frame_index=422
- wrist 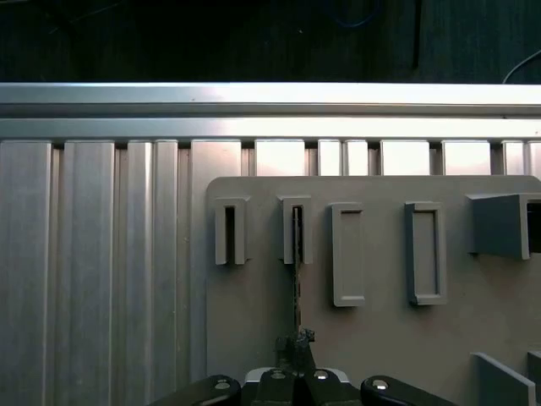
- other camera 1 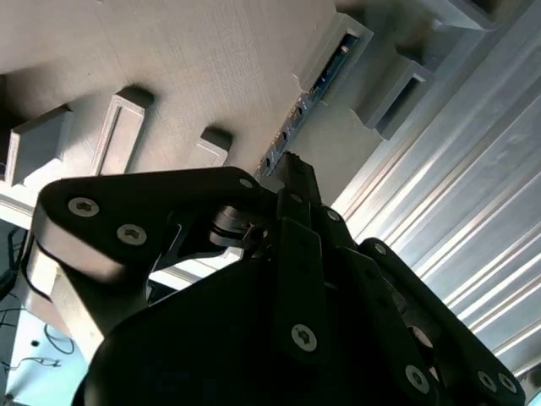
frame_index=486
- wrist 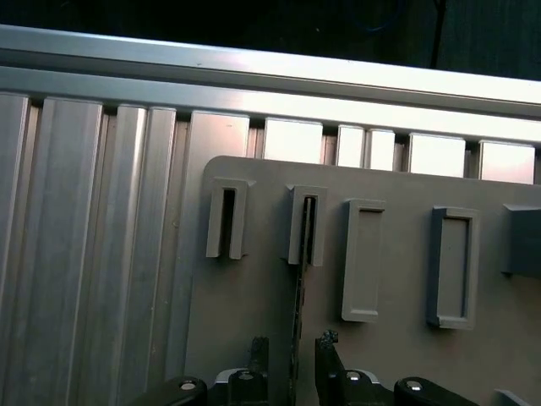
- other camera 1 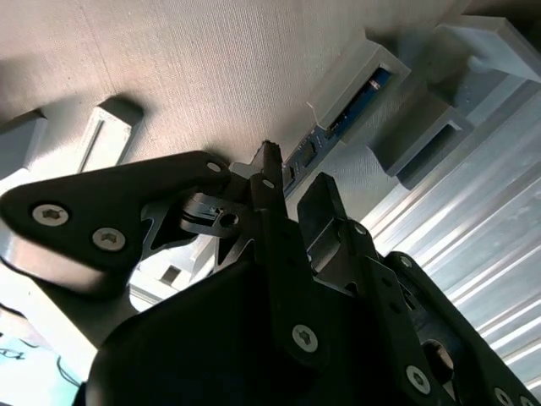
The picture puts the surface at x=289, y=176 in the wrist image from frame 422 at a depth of 8 inches.
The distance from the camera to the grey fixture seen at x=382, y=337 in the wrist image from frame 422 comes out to 8 inches.
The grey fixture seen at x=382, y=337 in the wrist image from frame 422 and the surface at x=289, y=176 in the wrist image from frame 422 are 4 inches apart.
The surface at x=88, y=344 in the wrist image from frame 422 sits 8 inches from the camera.
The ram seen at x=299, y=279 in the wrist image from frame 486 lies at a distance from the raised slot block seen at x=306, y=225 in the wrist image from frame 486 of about 1 inch.
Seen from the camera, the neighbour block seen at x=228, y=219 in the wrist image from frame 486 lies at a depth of 6 inches.
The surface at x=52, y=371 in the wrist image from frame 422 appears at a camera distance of 8 inches.
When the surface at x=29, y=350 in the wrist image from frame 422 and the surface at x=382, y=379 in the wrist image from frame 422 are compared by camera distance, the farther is the surface at x=29, y=350 in the wrist image from frame 422.
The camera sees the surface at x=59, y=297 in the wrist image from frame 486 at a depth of 7 inches.
